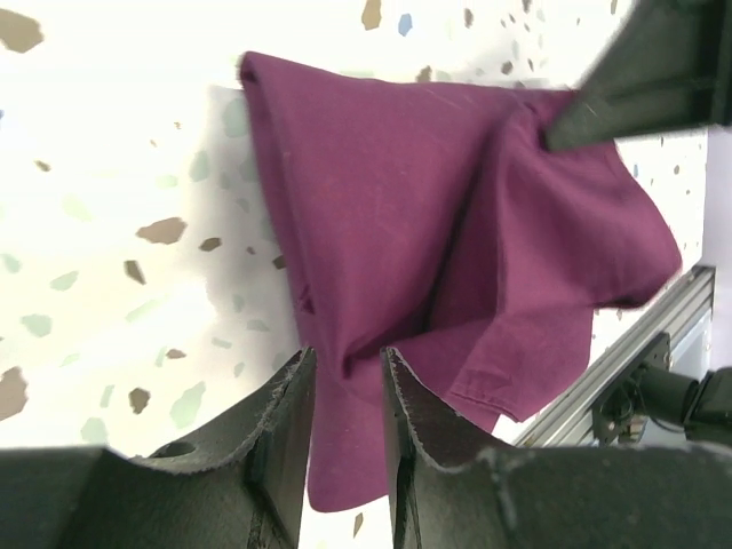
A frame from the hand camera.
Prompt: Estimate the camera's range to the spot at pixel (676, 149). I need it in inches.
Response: 22.1 inches

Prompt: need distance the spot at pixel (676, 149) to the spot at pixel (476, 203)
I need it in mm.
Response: 483 millimeters

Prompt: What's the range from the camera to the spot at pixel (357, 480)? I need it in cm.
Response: 23.6 centimeters

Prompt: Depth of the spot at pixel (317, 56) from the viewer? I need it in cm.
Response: 23.6 centimeters

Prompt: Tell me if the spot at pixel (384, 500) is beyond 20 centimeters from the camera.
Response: yes

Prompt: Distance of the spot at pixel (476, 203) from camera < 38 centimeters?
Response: yes

